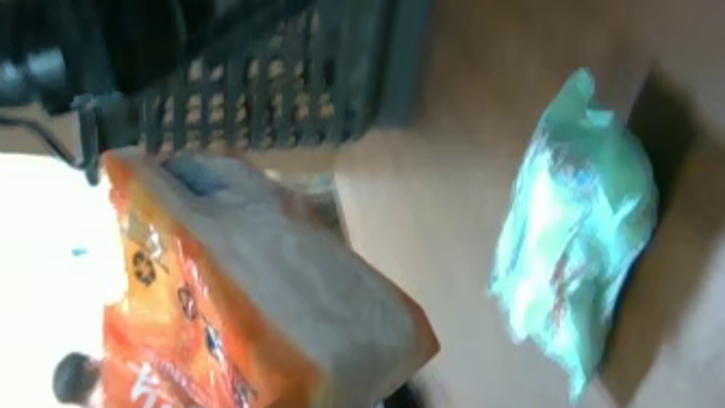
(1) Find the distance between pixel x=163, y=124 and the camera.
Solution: I'd say 0.580 m.
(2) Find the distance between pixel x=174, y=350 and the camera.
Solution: I'd say 0.112 m.
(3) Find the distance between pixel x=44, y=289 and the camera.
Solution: I'd say 2.872 m.
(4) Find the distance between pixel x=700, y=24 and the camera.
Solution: I'd say 0.275 m.
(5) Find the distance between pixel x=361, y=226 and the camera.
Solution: I'd say 0.819 m.
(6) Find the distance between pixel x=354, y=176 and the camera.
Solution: I'd say 0.852 m.
